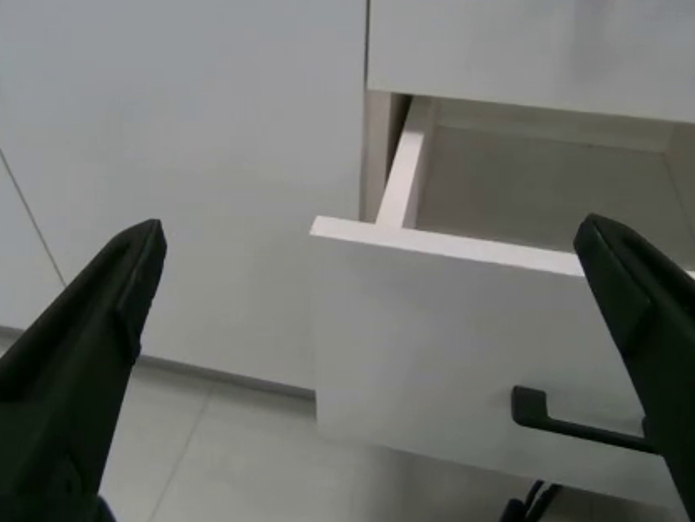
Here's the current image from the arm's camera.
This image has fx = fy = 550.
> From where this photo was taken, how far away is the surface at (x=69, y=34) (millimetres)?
449
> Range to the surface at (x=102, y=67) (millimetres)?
461
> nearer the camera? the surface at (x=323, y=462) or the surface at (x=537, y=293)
surface at (x=537, y=293)
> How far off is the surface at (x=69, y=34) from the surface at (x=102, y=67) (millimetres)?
35
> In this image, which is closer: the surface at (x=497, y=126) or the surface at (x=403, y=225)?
surface at (x=403, y=225)
